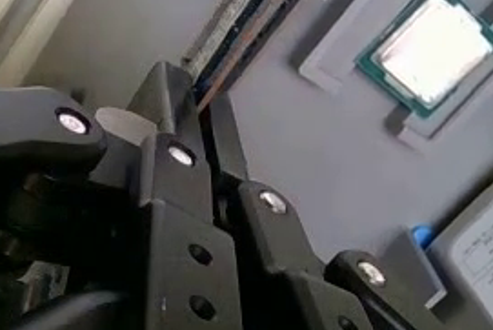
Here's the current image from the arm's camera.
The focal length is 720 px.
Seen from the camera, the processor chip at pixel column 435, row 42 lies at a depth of 0.241 m.
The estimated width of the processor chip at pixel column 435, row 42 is 0.036 m.
